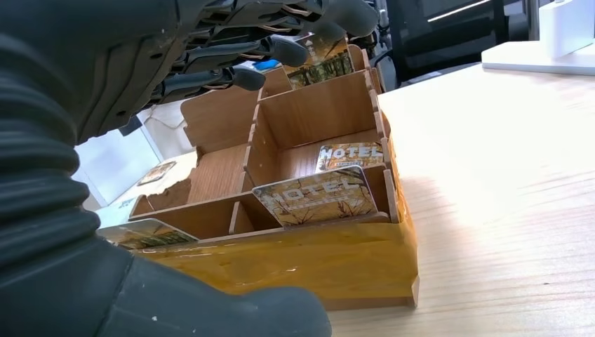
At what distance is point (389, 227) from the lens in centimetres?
14.2

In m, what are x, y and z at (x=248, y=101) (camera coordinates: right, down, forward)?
(-0.047, -0.065, 0.281)

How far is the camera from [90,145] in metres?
0.547

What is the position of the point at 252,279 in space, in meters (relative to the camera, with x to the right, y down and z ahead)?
(-0.028, 0.064, 0.179)

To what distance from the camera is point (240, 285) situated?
0.184 m

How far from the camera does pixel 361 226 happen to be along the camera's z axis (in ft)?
0.477

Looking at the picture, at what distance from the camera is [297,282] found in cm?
17.4

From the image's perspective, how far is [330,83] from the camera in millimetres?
232

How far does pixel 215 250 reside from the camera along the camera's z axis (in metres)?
0.173

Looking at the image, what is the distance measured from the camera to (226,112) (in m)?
0.290

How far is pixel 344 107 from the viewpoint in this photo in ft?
0.784

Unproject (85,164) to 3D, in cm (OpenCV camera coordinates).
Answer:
(-38.1, -1.2, 53.2)
